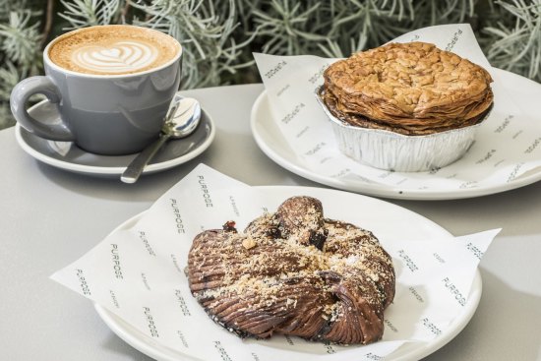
Q: How much is the width of the grey coffee cup seen at (x=100, y=104)?
A: 9.4cm
Q: How far is the chocolate pastry seen at (x=294, y=275) from me, looking through this camera?
A: 71.0cm
Q: How long would the chocolate pastry seen at (x=294, y=275) be if I held it up to a ruler?
A: 12.2cm
Q: what depth is the foil tart tin seen at (x=400, y=145) at
A: 88.6cm
Q: Report the longest visible dimension of the white saucer seen at (x=109, y=163).
A: 13.7cm
